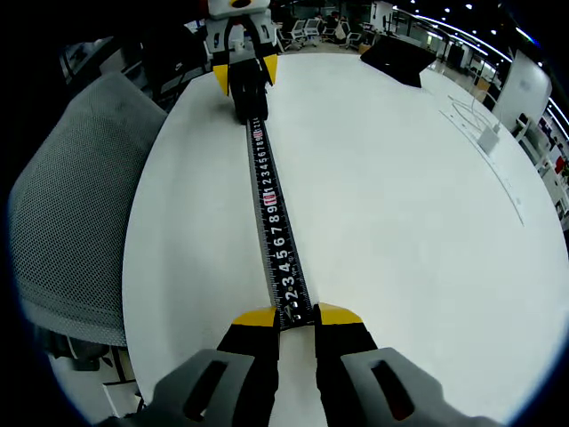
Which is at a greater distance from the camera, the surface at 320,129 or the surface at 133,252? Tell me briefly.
The surface at 320,129, by depth.
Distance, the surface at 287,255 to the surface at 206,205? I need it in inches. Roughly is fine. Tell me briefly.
Estimated: 4 inches.
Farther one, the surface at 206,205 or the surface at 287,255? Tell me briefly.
It's the surface at 206,205.
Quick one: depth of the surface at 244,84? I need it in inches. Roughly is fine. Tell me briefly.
I'd estimate 7 inches.
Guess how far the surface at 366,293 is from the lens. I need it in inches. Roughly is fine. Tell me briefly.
5 inches.
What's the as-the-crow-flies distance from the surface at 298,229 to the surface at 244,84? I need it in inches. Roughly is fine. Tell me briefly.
Approximately 8 inches.
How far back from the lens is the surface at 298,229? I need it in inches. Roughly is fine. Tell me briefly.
Estimated at 6 inches.
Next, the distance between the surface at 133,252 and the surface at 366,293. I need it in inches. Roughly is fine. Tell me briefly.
My estimate is 9 inches.
